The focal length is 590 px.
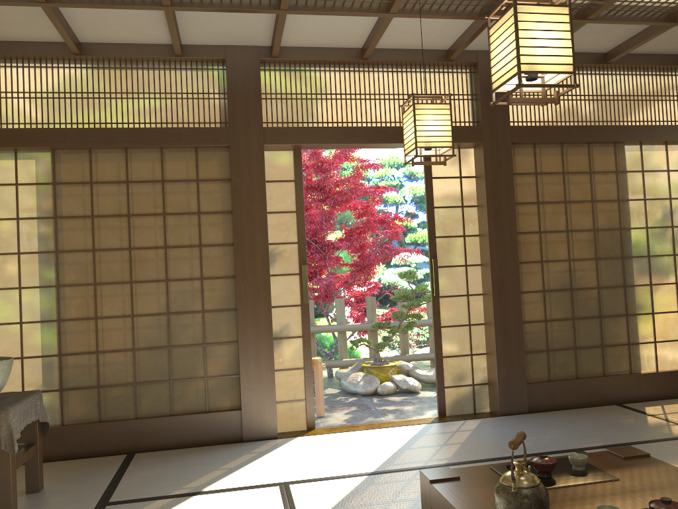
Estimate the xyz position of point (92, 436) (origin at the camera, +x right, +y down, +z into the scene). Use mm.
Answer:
(-1773, 1307, 4222)

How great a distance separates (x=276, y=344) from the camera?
15.2ft

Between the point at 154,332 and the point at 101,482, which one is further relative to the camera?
the point at 154,332

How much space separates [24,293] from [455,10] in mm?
3621

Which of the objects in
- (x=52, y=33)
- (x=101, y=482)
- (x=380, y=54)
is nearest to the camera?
(x=101, y=482)

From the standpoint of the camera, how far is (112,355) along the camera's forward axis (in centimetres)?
432

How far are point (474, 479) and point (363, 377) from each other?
418 centimetres

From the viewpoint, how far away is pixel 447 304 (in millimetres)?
4912

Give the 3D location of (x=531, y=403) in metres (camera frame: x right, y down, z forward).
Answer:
(1.58, 1.22, 4.84)

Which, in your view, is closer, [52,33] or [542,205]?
[52,33]

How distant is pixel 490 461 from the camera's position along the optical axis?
3.61 meters

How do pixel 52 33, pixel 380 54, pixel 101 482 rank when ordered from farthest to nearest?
pixel 380 54 > pixel 52 33 > pixel 101 482

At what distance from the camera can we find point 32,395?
341 centimetres

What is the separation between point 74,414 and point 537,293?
147 inches

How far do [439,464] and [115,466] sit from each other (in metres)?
2.13

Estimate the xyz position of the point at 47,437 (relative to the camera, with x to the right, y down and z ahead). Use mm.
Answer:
(-2069, 1294, 4166)

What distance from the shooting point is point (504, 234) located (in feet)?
15.8

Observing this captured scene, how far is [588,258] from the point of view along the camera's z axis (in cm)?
504

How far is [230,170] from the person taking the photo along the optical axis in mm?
4534

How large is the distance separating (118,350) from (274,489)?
5.64ft

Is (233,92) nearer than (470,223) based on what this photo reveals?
Yes

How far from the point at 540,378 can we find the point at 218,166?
10.3 ft

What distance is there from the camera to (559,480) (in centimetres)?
228
